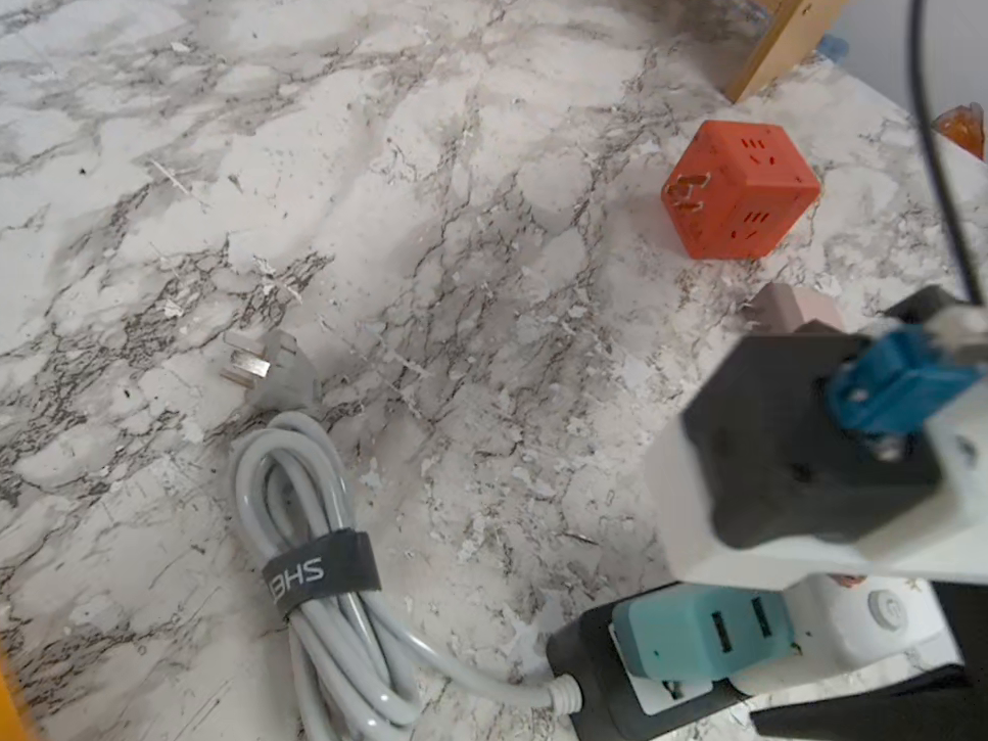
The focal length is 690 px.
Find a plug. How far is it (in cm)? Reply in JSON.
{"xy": [273, 370], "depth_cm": 32.4}
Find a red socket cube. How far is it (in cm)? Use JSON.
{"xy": [743, 187], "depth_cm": 40.6}
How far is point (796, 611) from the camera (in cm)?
23.0
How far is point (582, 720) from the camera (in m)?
0.27
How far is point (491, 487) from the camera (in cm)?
32.8
